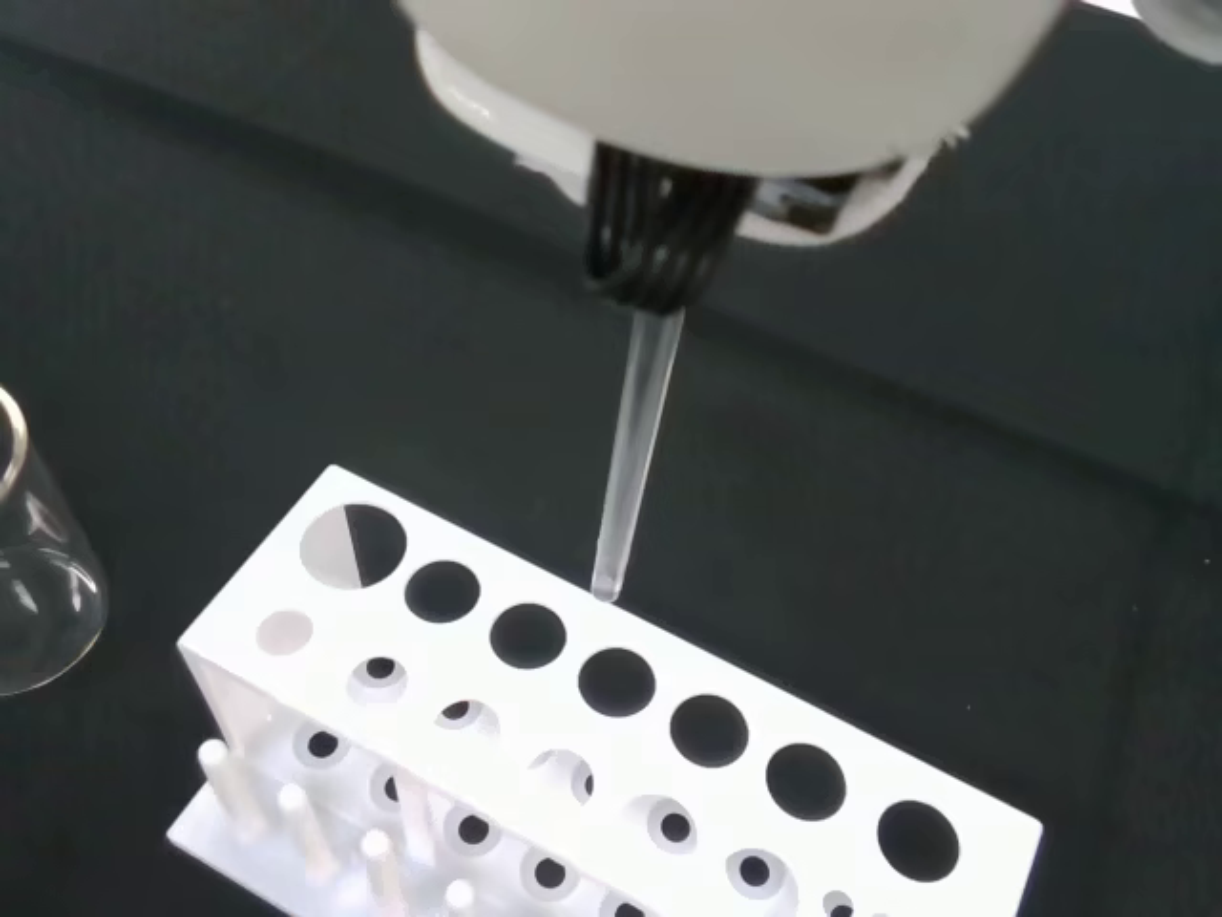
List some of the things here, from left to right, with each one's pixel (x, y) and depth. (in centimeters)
- clear glass beaker: [52, 585], 38.2 cm
- white test tube rack: [415, 717], 31.9 cm

